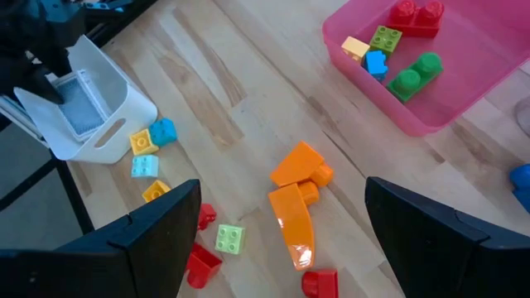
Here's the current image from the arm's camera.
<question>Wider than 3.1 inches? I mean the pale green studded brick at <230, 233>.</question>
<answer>No.</answer>
